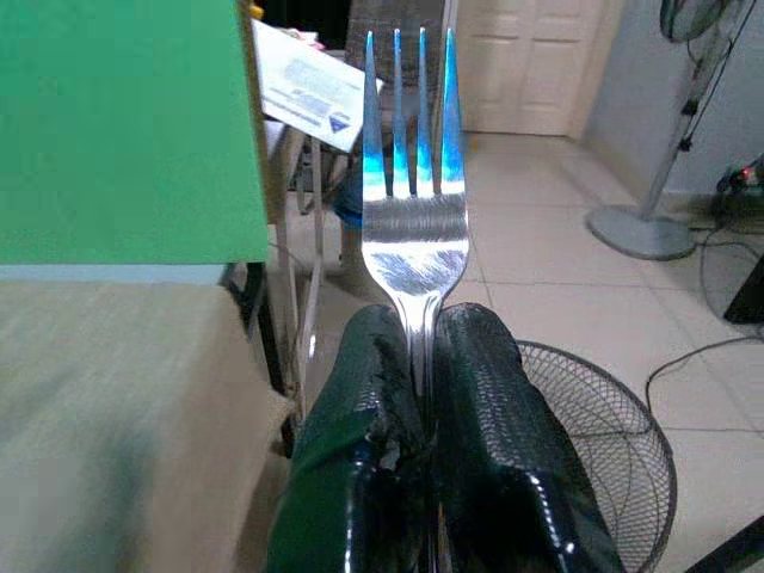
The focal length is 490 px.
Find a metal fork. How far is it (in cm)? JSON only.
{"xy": [414, 247], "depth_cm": 11.1}
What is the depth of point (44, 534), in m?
0.207
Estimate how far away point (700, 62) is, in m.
1.280
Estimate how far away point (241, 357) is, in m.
0.367
